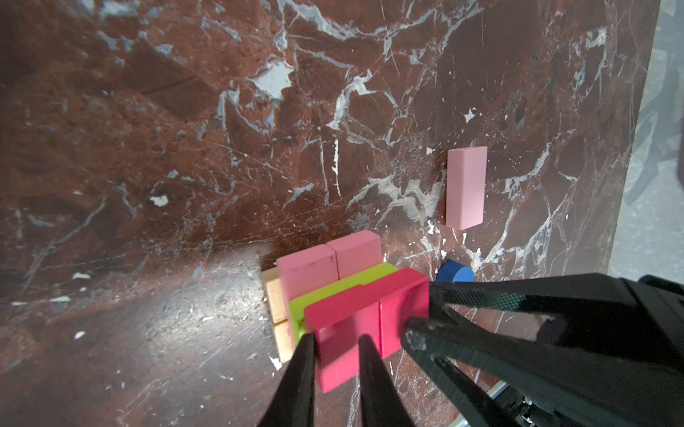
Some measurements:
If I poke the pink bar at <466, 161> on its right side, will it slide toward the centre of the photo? yes
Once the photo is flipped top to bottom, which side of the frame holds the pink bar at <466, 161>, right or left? right
